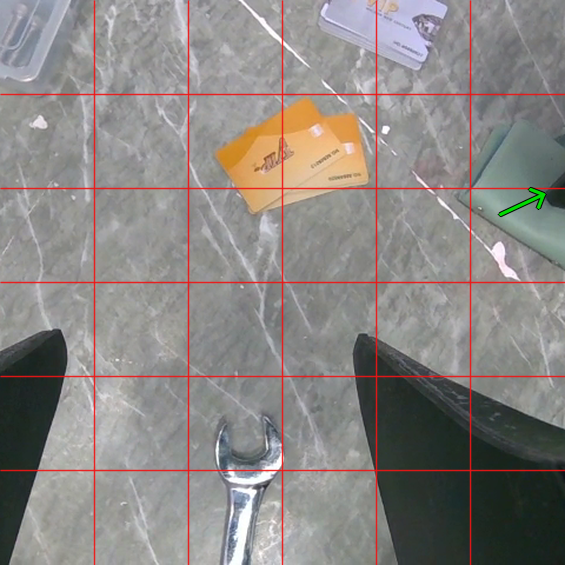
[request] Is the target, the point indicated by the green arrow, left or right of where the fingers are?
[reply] For the point indicated by the green arrow, it's right.
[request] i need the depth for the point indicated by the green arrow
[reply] The depth is 37.1 centimeters.
